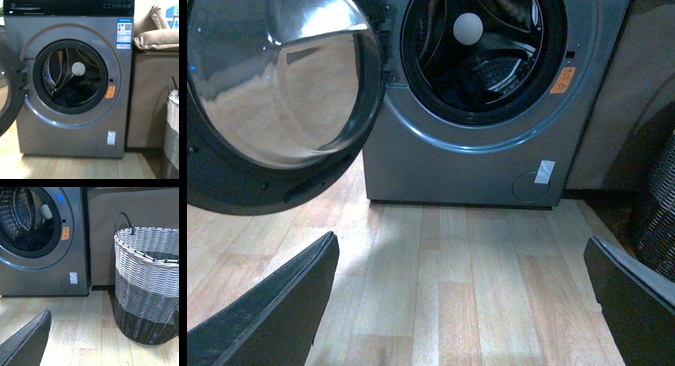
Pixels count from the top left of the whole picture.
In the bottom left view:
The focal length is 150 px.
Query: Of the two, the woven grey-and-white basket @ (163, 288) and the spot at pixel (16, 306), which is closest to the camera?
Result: woven grey-and-white basket @ (163, 288)
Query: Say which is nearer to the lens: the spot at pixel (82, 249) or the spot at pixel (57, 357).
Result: spot at pixel (57, 357)
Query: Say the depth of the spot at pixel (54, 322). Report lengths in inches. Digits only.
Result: 31.6
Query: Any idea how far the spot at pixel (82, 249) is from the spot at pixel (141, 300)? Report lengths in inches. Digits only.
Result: 15.6
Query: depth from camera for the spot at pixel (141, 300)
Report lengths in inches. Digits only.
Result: 20.6
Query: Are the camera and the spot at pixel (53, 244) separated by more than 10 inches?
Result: Yes.
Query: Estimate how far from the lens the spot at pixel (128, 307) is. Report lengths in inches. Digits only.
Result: 23.2
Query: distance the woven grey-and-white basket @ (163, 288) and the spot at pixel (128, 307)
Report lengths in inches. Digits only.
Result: 7.1
